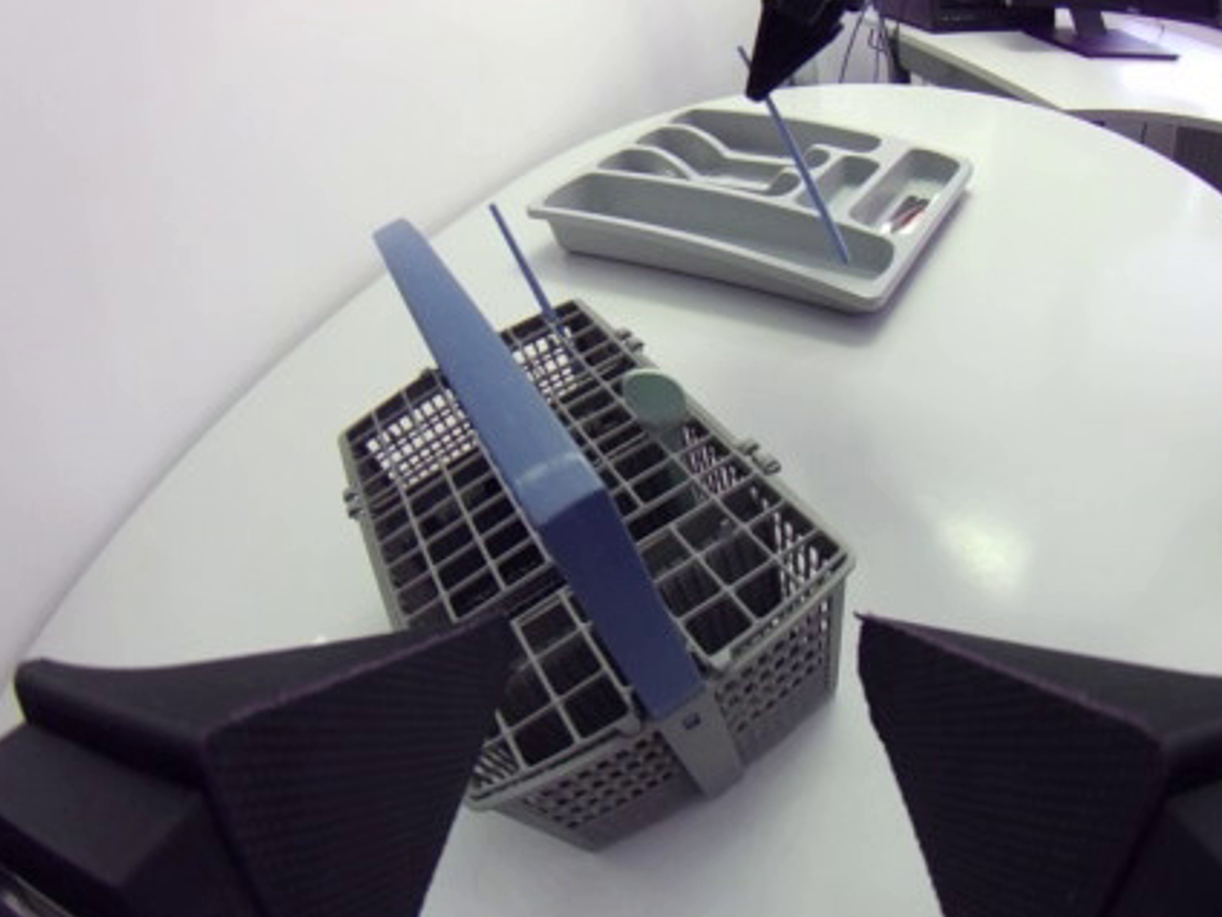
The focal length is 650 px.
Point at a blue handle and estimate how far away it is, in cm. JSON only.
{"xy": [557, 491], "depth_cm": 12.8}
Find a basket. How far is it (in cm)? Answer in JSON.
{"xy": [603, 754], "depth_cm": 19.1}
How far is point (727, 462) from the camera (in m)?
0.251
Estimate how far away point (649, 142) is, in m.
0.682
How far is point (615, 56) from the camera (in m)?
0.888
